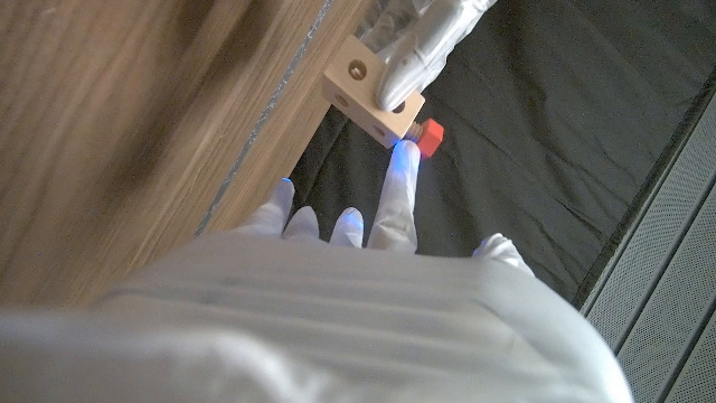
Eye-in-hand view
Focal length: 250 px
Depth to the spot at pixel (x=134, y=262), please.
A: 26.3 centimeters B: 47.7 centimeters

A: 26.3 centimeters

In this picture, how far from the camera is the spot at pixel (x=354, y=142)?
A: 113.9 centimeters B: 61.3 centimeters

B: 61.3 centimeters

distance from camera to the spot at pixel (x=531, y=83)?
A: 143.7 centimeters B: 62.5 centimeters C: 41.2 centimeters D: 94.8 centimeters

B: 62.5 centimeters

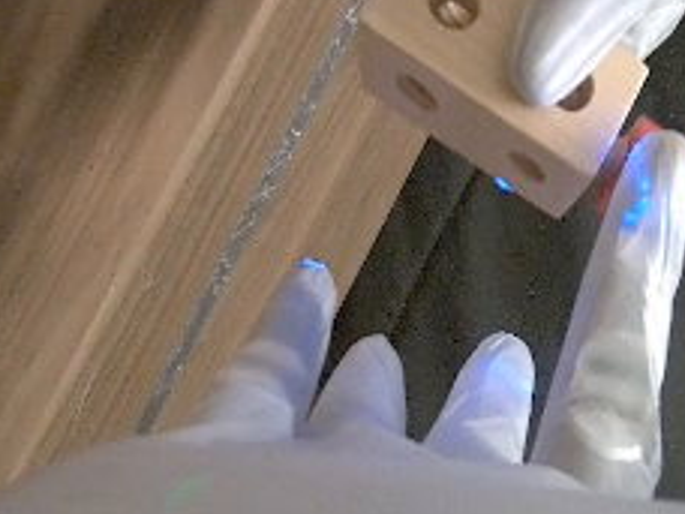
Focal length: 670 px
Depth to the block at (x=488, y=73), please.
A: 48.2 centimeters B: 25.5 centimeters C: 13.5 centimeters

C: 13.5 centimeters

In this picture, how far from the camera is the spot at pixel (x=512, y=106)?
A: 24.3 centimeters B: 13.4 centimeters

B: 13.4 centimeters

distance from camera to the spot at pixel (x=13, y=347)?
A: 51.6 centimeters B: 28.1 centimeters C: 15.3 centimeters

B: 28.1 centimeters

